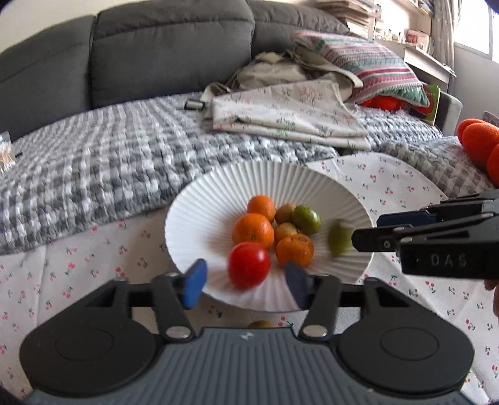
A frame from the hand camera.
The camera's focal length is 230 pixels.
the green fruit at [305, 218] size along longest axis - 3 centimetres
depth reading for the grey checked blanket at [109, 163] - 28 centimetres
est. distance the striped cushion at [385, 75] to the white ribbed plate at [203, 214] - 61 centimetres
